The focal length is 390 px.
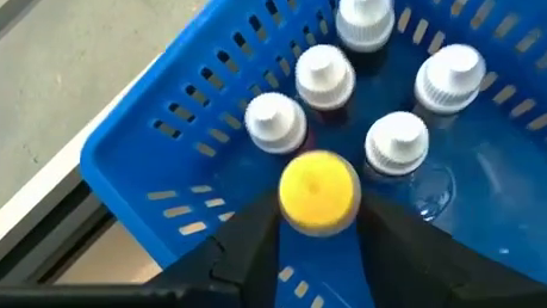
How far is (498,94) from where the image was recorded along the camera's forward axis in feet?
0.42

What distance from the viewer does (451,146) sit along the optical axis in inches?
5.35

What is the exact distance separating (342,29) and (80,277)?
13.7 cm

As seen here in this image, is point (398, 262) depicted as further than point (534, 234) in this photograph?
No

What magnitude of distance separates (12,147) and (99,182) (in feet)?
4.21

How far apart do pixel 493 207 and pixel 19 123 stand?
1.33 metres

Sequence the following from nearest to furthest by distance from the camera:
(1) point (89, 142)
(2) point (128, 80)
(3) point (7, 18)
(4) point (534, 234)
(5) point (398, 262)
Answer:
(5) point (398, 262) < (1) point (89, 142) < (4) point (534, 234) < (2) point (128, 80) < (3) point (7, 18)

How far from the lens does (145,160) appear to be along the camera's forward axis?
11.2 cm

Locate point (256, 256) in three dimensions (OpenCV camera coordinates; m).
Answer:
(-0.003, 0.018, 0.070)

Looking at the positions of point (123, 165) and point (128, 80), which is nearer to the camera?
point (123, 165)

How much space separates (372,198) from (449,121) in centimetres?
5.0

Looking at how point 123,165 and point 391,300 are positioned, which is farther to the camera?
point 123,165

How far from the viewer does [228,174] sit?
14.6 centimetres

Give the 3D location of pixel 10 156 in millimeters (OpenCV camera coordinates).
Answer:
(-776, 8, 1148)

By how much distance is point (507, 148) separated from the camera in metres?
0.13

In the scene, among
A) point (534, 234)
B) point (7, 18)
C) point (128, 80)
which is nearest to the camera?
point (534, 234)

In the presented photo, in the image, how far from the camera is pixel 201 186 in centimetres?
14.0

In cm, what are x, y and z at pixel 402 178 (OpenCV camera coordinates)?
(4.1, 0.8, 12.1)

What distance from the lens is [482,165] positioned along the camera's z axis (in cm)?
13.3

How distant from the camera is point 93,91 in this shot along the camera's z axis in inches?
44.26

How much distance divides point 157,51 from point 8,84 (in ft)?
1.64

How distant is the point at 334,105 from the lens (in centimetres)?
11.5

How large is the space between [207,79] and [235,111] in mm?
20
